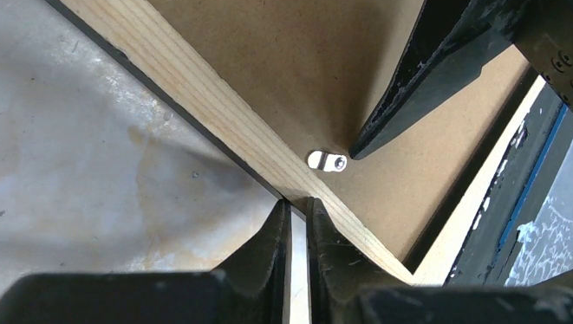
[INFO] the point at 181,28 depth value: 4 inches
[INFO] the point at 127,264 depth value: 5 inches
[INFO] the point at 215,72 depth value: 4 inches
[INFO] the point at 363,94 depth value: 6 inches
